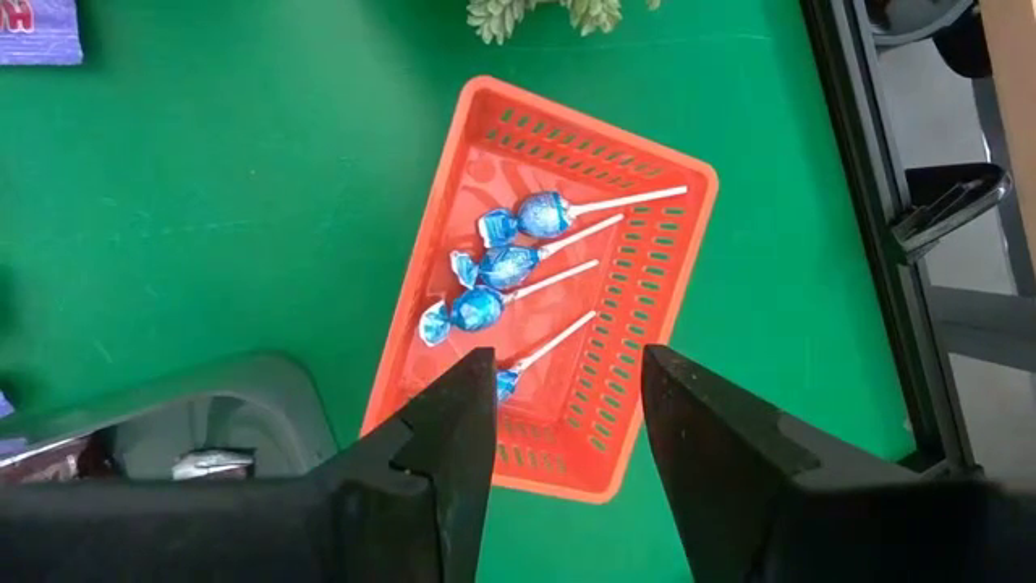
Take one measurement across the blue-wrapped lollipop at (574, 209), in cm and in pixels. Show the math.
Physical span ≈ 9.4 cm
Edge pixels: (477, 226), (685, 191)
Span in pixels = √((685 − 477)² + (226 − 191)²) = 211 px
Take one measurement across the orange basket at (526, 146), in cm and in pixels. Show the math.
Physical span ≈ 11.2 cm
Edge pixels: (414, 255), (668, 337)
Span in pixels = √((668 − 414)² + (337 − 255)²) = 267 px
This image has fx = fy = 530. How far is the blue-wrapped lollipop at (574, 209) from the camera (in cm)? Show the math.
Distance = focal length × physical span ÷ span in pixels = 530 × 9.4 ÷ 211 = 23.6 cm
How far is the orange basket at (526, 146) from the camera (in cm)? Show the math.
Distance = focal length × physical span ÷ span in pixels = 530 × 11.2 ÷ 267 = 22.2 cm
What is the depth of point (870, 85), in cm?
28.6
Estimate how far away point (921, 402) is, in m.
0.331
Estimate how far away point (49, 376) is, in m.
0.223
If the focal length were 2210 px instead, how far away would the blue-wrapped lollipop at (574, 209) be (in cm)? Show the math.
Distance = focal length × physical span ÷ span in pixels = 2210 × 9.4 ÷ 211 = 98.5 cm
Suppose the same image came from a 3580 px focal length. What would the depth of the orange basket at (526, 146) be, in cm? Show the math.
Distance = focal length × physical span ÷ span in pixels = 3580 × 11.2 ÷ 267 = 150.2 cm
